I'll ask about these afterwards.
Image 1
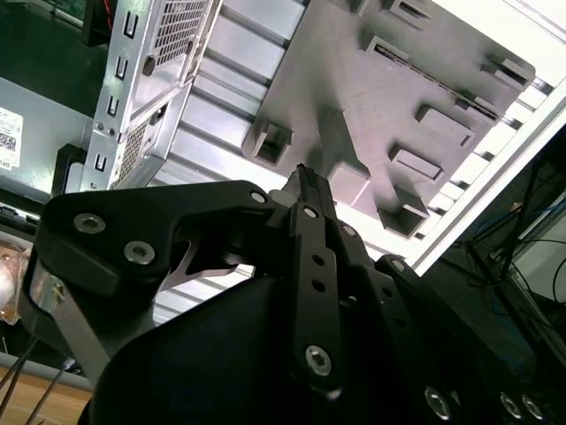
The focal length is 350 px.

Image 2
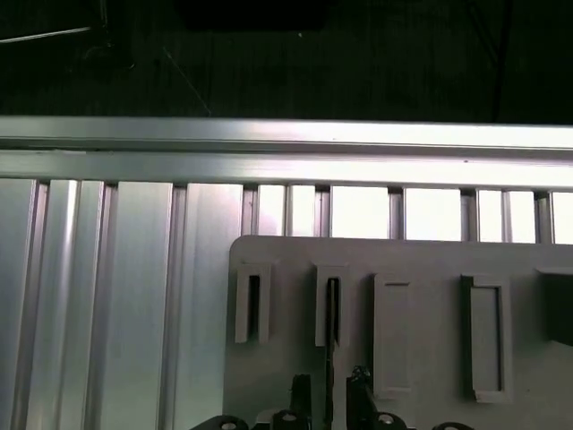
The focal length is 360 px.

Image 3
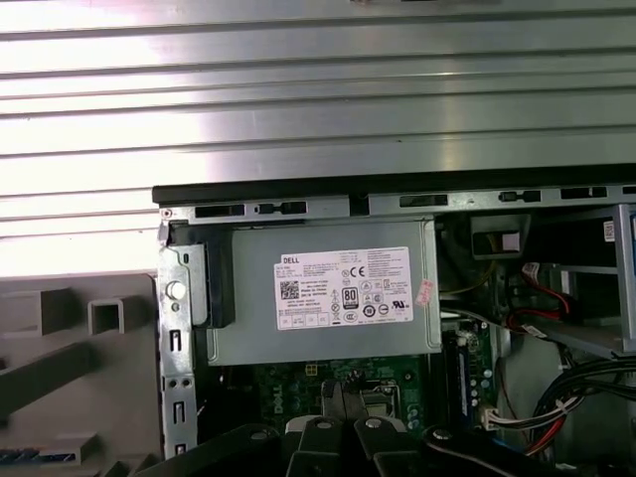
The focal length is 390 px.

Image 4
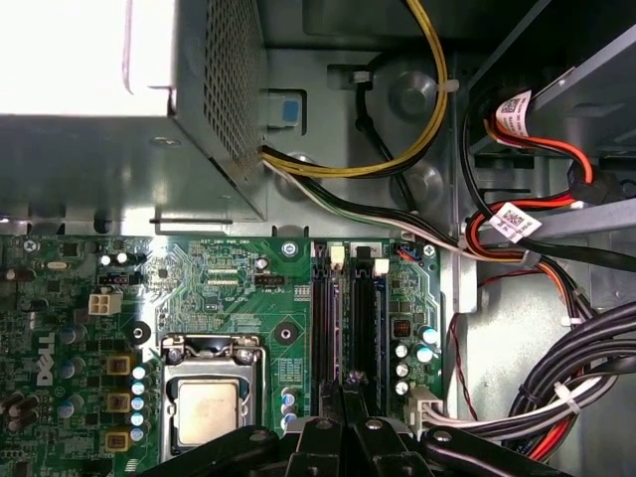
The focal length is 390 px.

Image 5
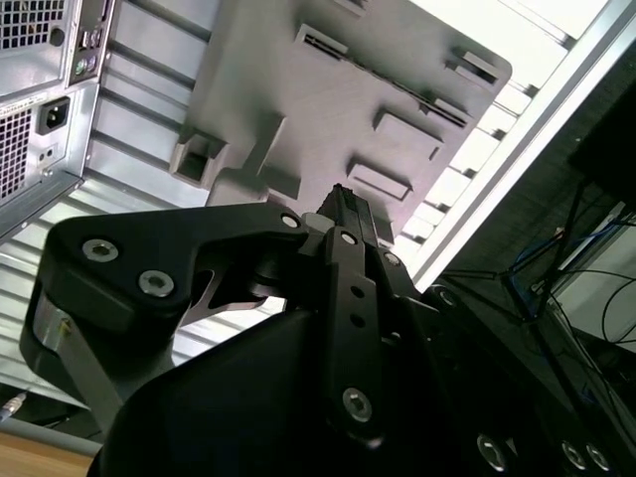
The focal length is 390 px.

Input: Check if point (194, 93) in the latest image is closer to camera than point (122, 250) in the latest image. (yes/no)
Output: No.
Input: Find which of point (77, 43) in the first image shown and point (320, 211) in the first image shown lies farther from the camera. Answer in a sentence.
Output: Point (77, 43) in the first image shown lies farther out.
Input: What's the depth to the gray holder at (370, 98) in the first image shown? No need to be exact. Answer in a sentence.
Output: The camera is 0.34 metres from the gray holder at (370, 98) in the first image shown.
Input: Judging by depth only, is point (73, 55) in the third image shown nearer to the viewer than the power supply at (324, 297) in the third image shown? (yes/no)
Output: No.
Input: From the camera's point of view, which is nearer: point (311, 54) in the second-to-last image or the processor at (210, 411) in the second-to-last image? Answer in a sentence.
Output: The processor at (210, 411) in the second-to-last image is nearer.
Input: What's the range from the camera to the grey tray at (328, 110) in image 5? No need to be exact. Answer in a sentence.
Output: It's about 0.32 metres away.
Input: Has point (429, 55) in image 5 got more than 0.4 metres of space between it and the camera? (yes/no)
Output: No.
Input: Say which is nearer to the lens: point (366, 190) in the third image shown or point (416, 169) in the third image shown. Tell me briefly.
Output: Looks like point (366, 190) in the third image shown.
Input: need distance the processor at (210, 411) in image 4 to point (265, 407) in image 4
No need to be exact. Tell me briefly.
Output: roughly 0.03 metres
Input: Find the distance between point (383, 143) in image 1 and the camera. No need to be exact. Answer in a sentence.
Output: Its depth is about 0.36 metres.
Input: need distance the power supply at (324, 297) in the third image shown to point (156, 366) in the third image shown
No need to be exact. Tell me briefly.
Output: About 0.23 metres apart.
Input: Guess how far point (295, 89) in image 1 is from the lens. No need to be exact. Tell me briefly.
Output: 0.34 metres or so.
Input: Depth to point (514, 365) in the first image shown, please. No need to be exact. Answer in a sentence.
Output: It's 1.83 metres away.
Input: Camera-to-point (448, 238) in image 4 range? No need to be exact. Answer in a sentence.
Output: That's 0.20 metres.
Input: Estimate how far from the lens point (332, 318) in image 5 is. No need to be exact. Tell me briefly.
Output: 0.08 metres.
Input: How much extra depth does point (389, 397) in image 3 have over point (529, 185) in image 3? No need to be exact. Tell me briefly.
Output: Roughly 0.14 metres farther from the camera.
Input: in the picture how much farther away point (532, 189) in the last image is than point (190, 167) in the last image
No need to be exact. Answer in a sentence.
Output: That's about 0.89 metres.
